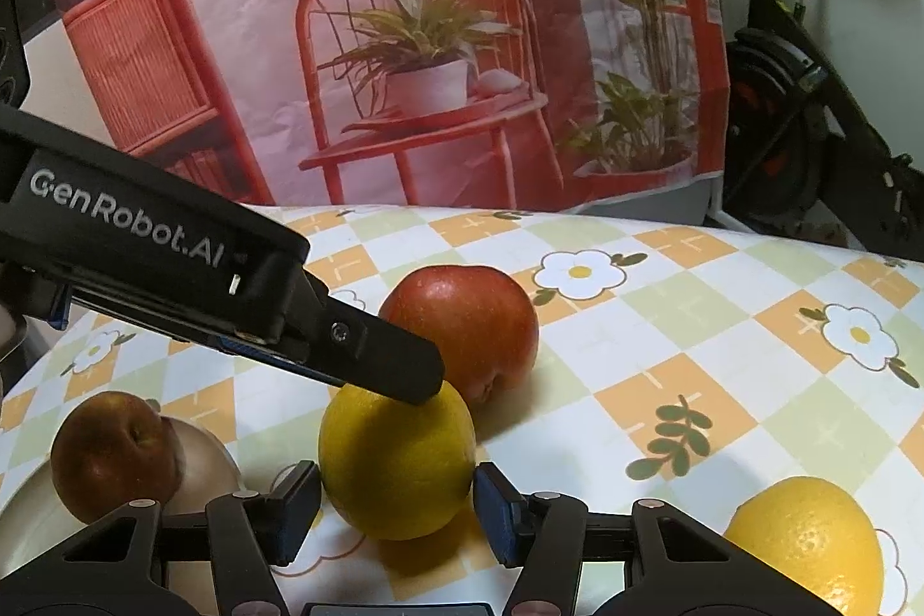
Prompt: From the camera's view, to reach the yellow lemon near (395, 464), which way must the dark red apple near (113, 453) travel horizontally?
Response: Right

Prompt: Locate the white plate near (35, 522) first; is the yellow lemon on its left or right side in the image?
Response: Right

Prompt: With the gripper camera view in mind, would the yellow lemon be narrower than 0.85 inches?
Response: No

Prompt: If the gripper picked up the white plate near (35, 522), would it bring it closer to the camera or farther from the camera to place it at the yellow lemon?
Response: Closer

